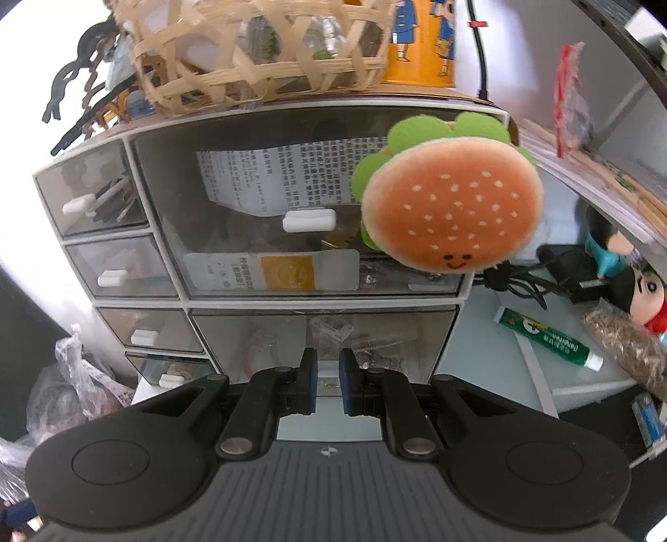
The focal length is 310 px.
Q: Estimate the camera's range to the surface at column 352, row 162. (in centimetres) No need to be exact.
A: Approx. 10 centimetres
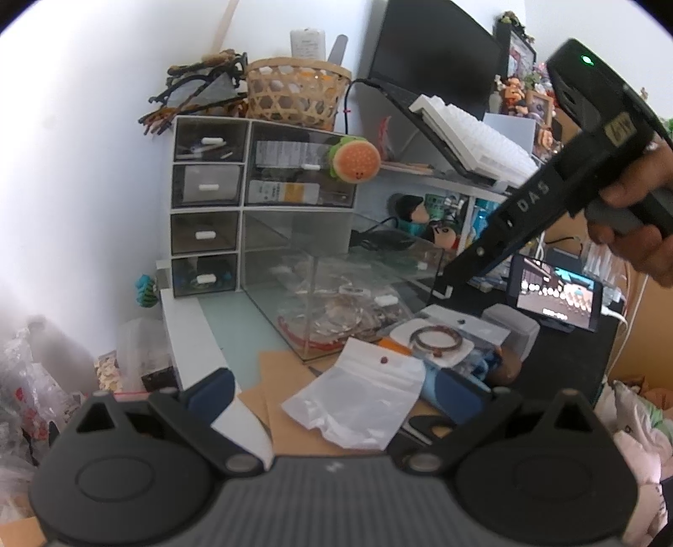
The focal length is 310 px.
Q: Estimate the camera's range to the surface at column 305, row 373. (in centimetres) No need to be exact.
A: Approx. 22 centimetres
